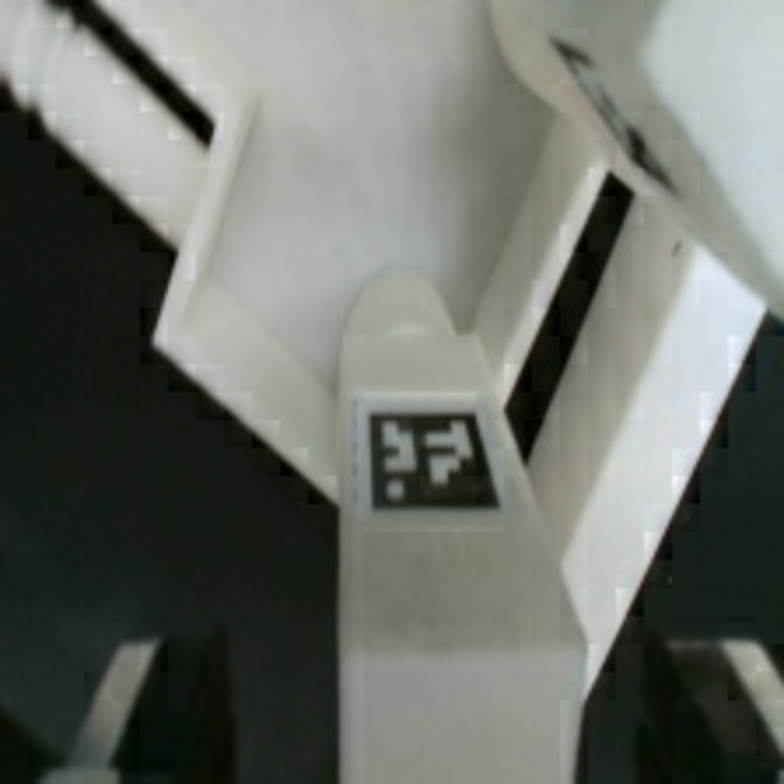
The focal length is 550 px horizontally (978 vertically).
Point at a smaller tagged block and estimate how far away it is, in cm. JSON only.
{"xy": [421, 460], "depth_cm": 9.1}
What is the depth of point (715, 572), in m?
0.178
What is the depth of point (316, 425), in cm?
13.6
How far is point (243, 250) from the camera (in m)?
0.141
